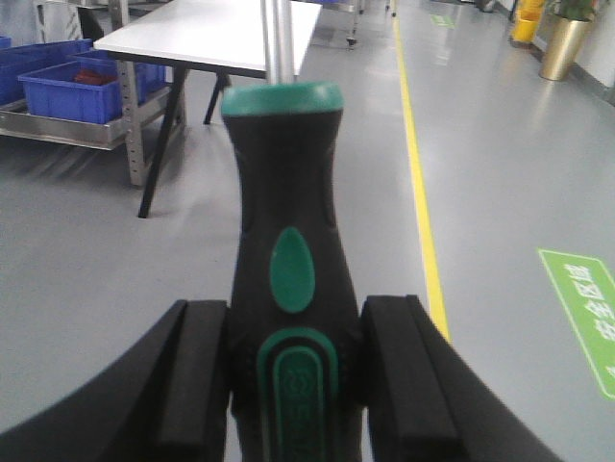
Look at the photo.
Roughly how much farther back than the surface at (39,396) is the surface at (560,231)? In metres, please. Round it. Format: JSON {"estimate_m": 0.9}
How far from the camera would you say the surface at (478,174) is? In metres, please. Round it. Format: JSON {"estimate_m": 2.5}
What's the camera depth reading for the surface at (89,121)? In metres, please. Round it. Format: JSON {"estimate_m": 1.8}
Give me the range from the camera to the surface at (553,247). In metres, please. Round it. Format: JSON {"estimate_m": 2.0}
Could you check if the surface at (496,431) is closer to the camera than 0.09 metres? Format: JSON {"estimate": true}
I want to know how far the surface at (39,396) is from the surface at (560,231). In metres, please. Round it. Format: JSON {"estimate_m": 2.1}
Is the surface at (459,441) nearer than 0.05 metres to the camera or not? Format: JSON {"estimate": false}
